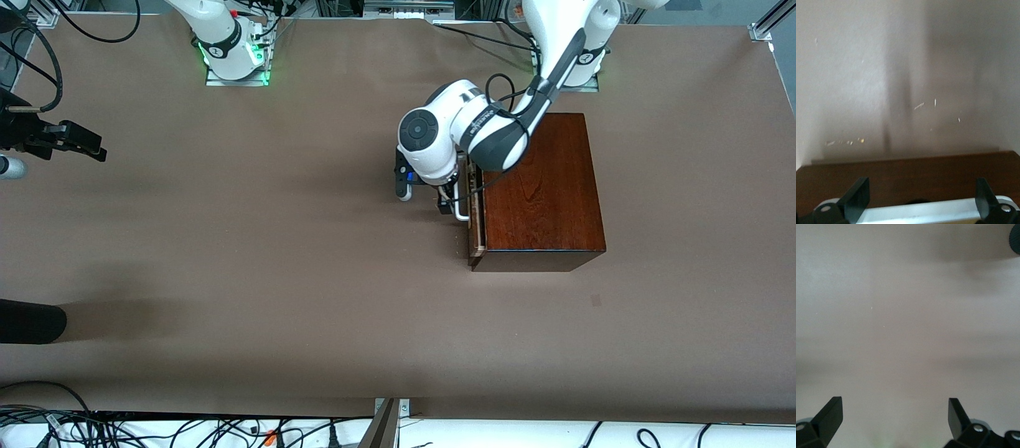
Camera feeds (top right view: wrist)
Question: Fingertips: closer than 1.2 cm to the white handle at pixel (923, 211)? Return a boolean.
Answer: False

